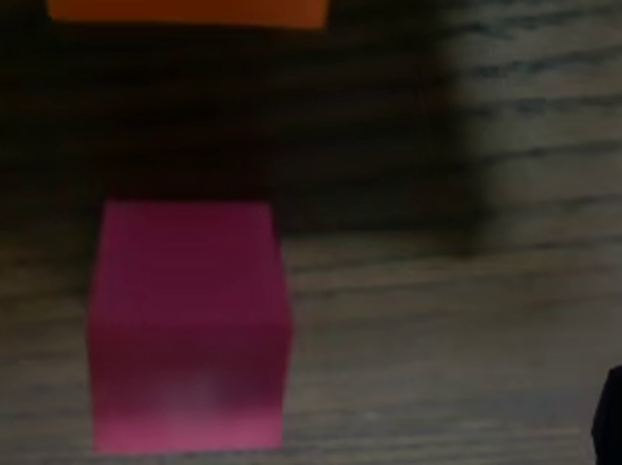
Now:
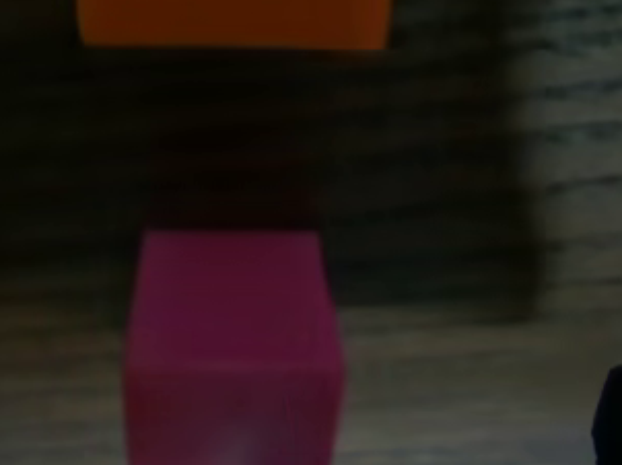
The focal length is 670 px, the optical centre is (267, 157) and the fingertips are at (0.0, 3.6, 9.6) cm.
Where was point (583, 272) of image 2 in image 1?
[515, 237]
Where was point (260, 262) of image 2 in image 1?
[214, 227]
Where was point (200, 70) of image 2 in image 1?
[157, 49]
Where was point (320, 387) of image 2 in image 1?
[270, 348]
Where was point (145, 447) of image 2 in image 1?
[108, 404]
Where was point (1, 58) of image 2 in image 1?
out of view
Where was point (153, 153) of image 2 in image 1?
[113, 127]
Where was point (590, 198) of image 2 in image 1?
[519, 169]
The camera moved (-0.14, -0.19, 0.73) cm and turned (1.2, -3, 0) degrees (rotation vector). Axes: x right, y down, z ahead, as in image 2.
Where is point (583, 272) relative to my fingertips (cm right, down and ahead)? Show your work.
In image 1: (515, 237)
Lens distortion: small
With the camera's turn undone = (515, 237) rotated by (-1.2, 3, 0) degrees = (556, 253)
Shift in x = 556 - 583 = -27 px
Pixels from centre = 556 - 267 = 289 px
Depth = (focal length * move right - pixels from centre * move ahead) / shift = (670 * (-0.14) - 289 * 0.73) / (-27) = (-93.8 - 210.97) / (-27) = -304.77 / (-27) = 11.3 cm
Right of the camera = (x - centre x) * depth / focal length = (583 - 267) * 11.3 / 670 = 5.3 cm
Down from the camera = (y - centre y) * depth / focal length = (272 - 157) * 11.3 / 670 = 1.9 cm
Offset = (right, down, depth) - fingertips = (5.3, 1.9, 11.3) - (0.0, 3.6, 9.6) = (5.3, -1.7, 1.7) cm
Between the fingers? no
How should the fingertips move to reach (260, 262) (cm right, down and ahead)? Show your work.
In image 1: (214, 227)
Lens distortion: small
With the camera's turn undone = (214, 227) rotated by (-1.2, 3, 0) degrees = (249, 241)
Shift in y = 241 - 262 = -21 px
Pixels from centre = 241 - 157 = 84 px
Depth = (focal length * move down - pixels from centre * move ahead) / shift = (670 * (-0.19) - 84 * 0.73) / (-21) = (-127.3 - 61.32) / (-21) = -188.62 / (-21) = 9.0 cm
Right of the camera = (x - centre x) * depth / focal length = (260 - 267) * 9.0 / 670 = -0.1 cm
Down from the camera = (y - centre y) * depth / focal length = (262 - 157) * 9.0 / 670 = 1.4 cm
Offset = (right, down, depth) - fingertips = (-0.1, 1.4, 9.0) - (0.0, 3.6, 9.6) = (-0.1, -2.2, -0.6) cm
Between the fingers? no
